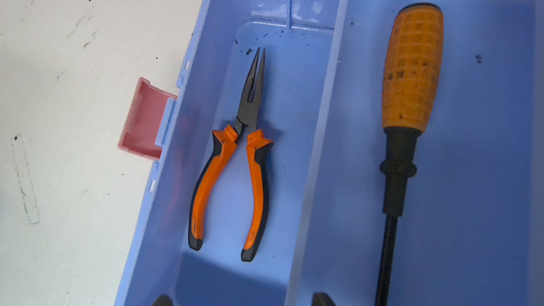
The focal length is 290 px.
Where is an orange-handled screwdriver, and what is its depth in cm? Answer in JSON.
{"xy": [416, 40], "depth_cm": 15.2}
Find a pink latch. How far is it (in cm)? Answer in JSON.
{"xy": [152, 106], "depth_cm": 20.5}
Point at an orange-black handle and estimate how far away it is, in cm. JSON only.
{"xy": [224, 137], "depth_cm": 23.6}
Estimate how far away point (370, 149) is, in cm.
16.4
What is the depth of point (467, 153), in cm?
15.8
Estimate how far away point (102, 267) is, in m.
0.249
